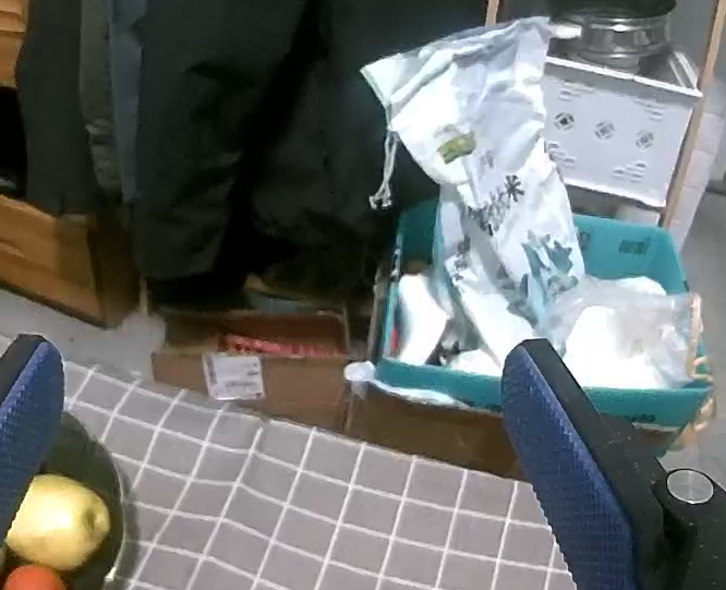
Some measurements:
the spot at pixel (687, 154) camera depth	770 mm
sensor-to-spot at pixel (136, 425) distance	511 mm
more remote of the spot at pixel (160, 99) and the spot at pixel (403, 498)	the spot at pixel (160, 99)
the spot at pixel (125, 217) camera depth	791 mm
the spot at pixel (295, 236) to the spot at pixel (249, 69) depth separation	189 mm
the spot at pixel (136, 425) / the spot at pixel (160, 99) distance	307 mm
